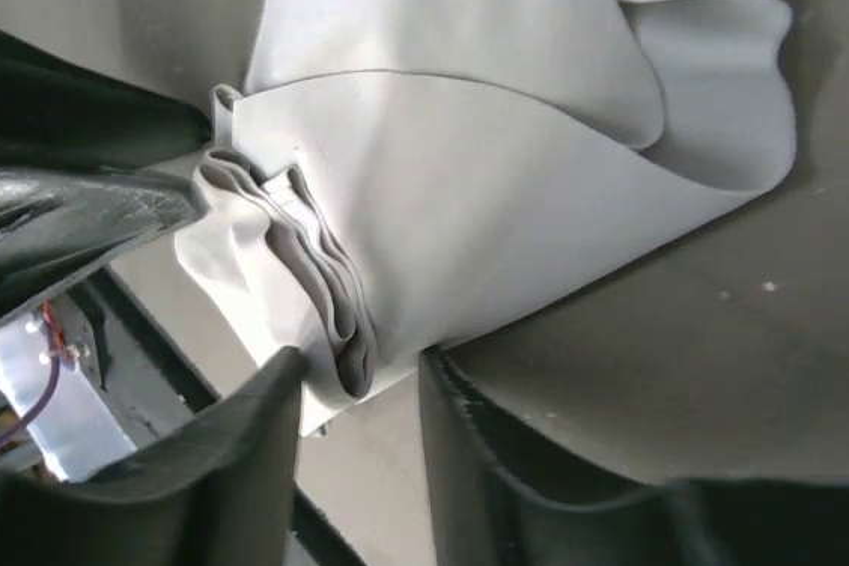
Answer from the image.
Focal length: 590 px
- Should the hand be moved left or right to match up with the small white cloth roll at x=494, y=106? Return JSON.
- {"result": "right"}
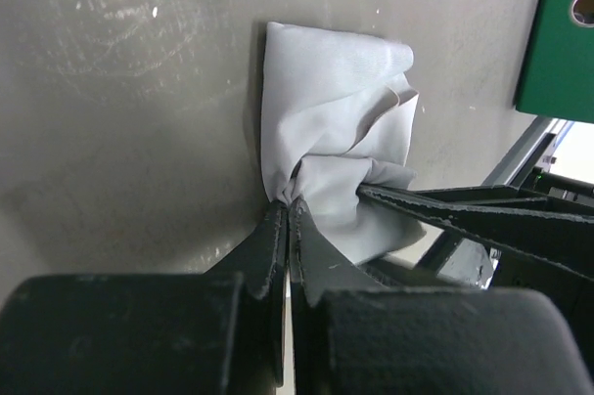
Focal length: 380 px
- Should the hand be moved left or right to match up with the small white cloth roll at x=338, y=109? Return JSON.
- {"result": "right"}
